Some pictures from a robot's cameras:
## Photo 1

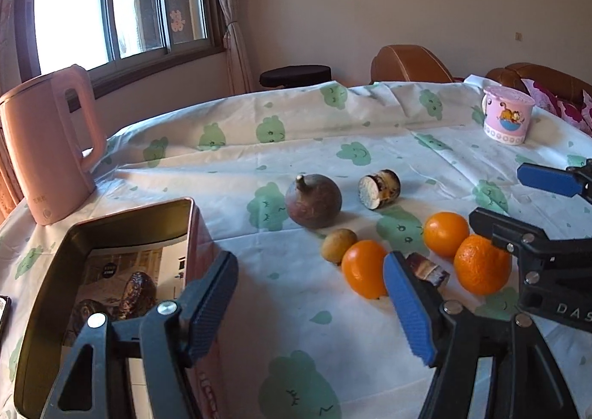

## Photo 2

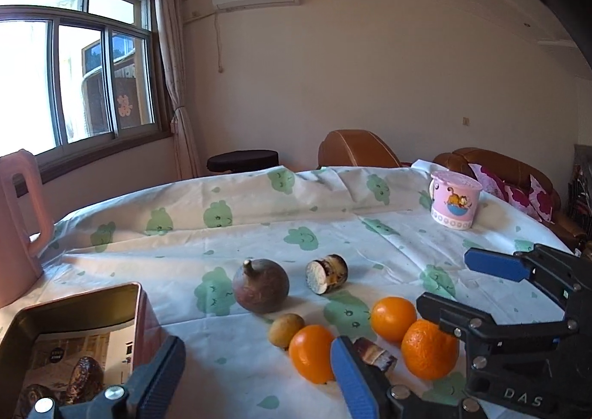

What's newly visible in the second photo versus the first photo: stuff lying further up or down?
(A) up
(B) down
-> A
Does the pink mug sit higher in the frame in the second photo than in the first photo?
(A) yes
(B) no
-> B
